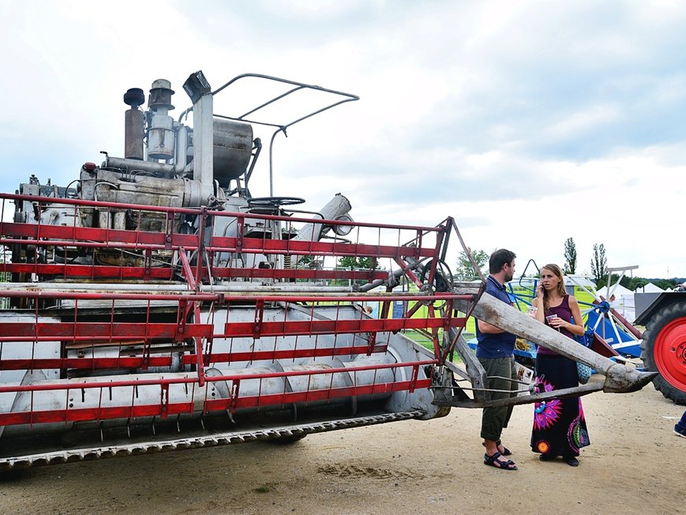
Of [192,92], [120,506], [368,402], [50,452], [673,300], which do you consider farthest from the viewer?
[673,300]

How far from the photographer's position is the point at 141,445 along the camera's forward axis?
9.22 feet

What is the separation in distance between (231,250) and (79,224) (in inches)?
85.2

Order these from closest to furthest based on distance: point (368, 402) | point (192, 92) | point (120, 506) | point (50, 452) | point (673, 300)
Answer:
point (50, 452)
point (120, 506)
point (368, 402)
point (192, 92)
point (673, 300)

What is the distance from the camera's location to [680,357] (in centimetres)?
682

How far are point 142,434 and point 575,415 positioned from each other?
3235 mm

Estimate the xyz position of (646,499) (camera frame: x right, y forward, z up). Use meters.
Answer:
(1.97, 3.67, -1.57)

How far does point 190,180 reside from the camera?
5931 millimetres

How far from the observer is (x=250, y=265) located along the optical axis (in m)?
5.82

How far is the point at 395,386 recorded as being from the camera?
3594 mm

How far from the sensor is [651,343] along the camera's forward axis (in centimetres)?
704

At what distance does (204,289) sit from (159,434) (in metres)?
1.06

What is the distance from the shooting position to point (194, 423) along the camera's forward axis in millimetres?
3554

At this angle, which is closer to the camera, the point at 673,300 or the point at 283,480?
the point at 283,480

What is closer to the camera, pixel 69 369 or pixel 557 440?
pixel 69 369

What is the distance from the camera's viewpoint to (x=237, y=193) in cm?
729

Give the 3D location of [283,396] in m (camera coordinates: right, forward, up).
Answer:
(-0.36, 3.34, -0.83)

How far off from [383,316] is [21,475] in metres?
2.87

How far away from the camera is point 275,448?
15.7ft

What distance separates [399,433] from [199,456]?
1.90 metres

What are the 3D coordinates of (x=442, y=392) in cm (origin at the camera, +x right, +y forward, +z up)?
(66, 371, -89)

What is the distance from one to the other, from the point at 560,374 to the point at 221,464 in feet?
8.97

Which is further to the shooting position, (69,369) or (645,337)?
(645,337)
